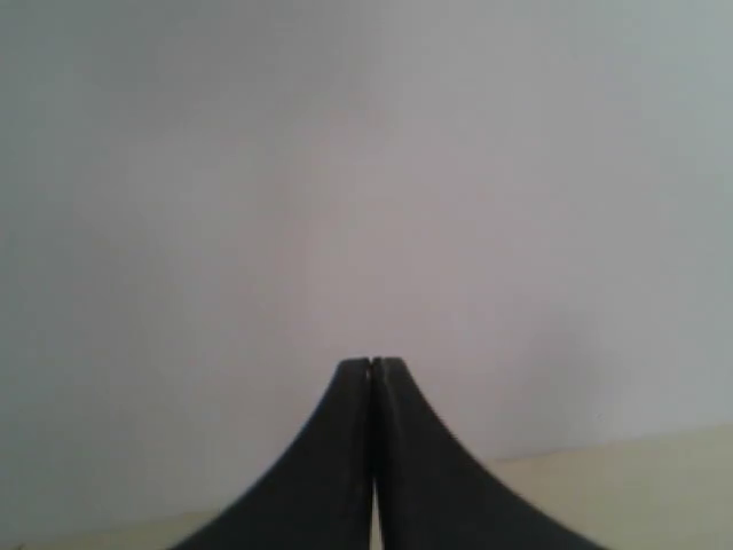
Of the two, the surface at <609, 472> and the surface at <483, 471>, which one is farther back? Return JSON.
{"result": "surface at <609, 472>"}
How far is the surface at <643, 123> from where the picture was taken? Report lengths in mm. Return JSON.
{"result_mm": 689}
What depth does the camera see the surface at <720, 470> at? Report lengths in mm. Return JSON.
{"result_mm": 700}
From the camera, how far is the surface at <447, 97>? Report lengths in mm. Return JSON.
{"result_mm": 626}
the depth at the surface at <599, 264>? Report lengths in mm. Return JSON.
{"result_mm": 718}
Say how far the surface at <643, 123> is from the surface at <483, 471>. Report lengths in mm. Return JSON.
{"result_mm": 717}
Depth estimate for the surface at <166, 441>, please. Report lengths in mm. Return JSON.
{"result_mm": 641}
